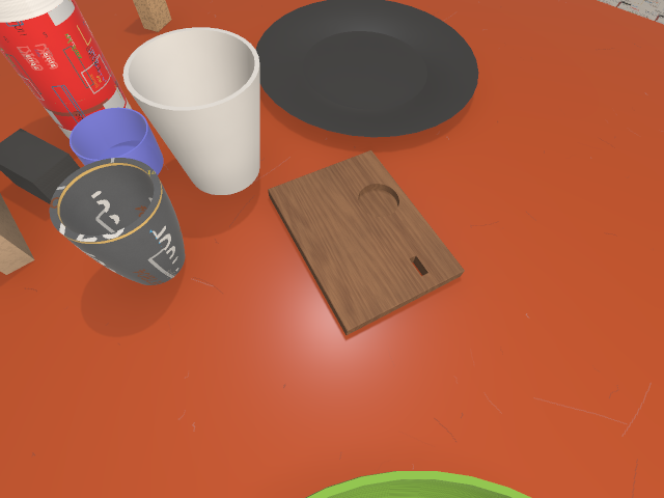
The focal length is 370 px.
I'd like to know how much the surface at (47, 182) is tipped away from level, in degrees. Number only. 90
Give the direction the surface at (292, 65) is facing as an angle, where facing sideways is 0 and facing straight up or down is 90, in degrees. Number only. 70
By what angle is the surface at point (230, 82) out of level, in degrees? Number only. 82
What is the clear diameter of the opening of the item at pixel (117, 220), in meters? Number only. 0.050
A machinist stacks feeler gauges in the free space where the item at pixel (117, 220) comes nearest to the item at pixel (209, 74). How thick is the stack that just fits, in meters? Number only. 0.028
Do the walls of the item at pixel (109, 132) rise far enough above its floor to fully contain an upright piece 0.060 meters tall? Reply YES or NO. NO
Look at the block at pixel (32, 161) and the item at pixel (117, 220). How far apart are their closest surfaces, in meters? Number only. 0.065
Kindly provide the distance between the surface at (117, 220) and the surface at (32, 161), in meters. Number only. 0.086
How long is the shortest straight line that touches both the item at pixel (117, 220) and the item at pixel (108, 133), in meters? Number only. 0.044
